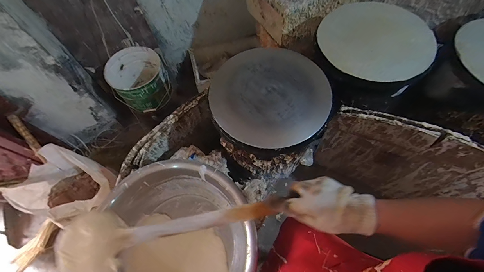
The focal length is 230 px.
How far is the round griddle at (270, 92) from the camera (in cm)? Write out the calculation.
Endpoints: (208, 98), (332, 98)
Physical size ≈ 39.5 cm
Apparent size = 332 − 208 = 124 px
Depth = focal length × physical size / apparent size = 230 × 39.5 / 124 = 73.3 cm
